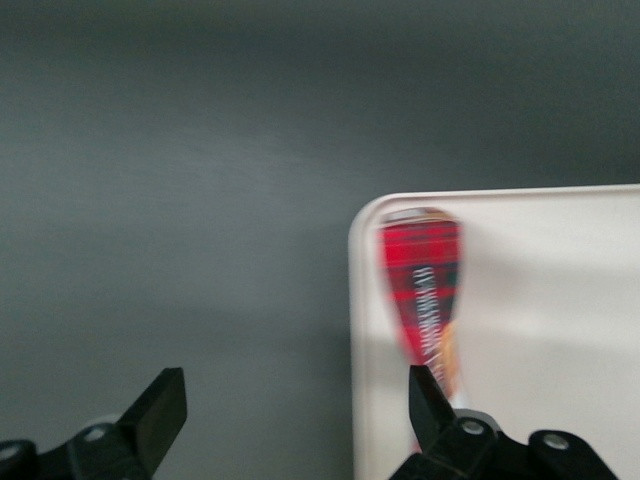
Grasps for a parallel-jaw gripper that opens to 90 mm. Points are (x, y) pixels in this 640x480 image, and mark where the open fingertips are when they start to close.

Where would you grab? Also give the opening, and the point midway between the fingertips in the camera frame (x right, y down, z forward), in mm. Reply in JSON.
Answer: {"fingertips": [[377, 318], [465, 313]], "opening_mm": 57, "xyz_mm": [65, 47, 255]}

